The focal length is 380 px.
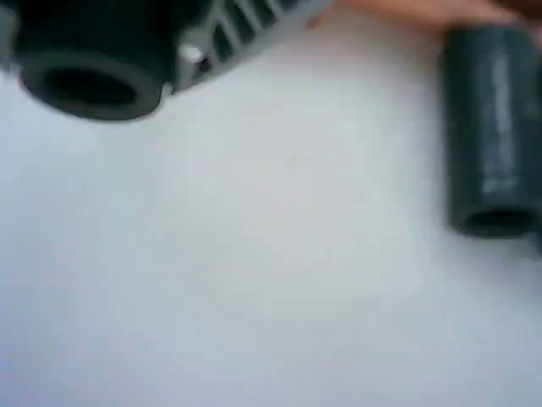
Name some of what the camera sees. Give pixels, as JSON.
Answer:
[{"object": "black sleeve", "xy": [89, 72]}]

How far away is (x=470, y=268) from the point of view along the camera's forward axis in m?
0.16

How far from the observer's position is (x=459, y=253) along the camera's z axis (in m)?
0.16

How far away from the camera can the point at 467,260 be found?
162mm
